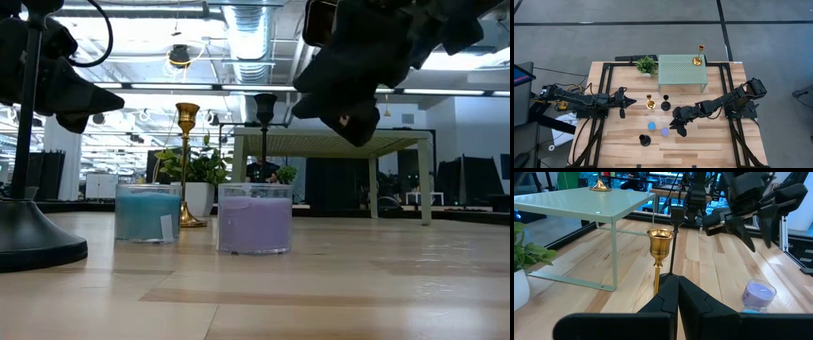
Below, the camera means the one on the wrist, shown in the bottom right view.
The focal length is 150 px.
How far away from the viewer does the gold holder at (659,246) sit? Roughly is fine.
approx. 17 centimeters
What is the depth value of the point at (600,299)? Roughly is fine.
approx. 29 centimeters
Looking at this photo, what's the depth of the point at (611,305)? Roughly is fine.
approx. 28 centimeters
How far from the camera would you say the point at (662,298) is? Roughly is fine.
approx. 7 centimeters
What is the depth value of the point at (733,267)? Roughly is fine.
approx. 44 centimeters
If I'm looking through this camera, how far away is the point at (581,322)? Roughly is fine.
approx. 3 centimeters
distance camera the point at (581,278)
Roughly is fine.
approx. 34 centimeters
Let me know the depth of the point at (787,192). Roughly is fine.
approx. 29 centimeters
